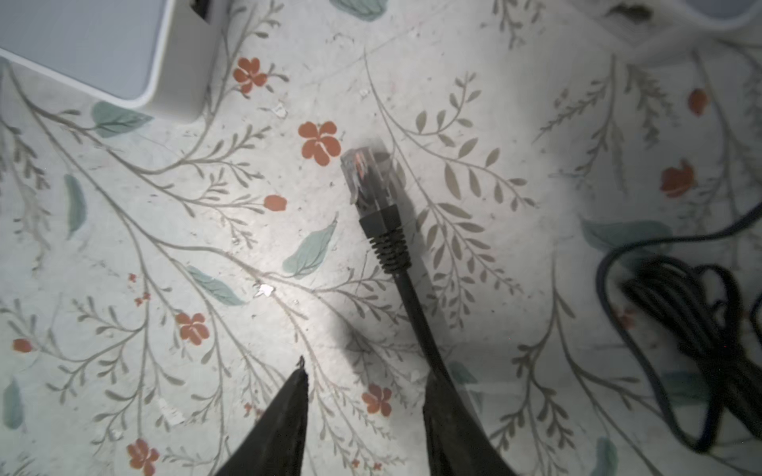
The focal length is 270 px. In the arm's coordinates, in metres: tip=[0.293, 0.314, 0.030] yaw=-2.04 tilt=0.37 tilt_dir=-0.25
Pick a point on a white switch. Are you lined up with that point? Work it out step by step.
White switch: at (82, 45)
Going straight down, the gripper lands at: (368, 353)
Offset right in the image ≈ -0.090 m
Offset up in the image ≈ 0.108 m
Image right, in the arm's axes = (cos(yaw), sin(yaw)) = (cos(-2.04), sin(-2.04)) = (-0.452, -0.892)
Image up, in the arm's axes = (-sin(yaw), cos(yaw)) = (0.892, -0.452)
Move = offset right × image right + offset up × image up = -0.090 × (-0.452, -0.892) + 0.108 × (0.892, -0.452) = (0.137, 0.031) m
New position = tip + move = (0.293, 0.314) + (0.137, 0.031) = (0.430, 0.345) m
Length of the move = √(0.137² + 0.031²) = 0.140 m
Lined up (within 0.02 m)? 0.140 ≥ 0.02, so no
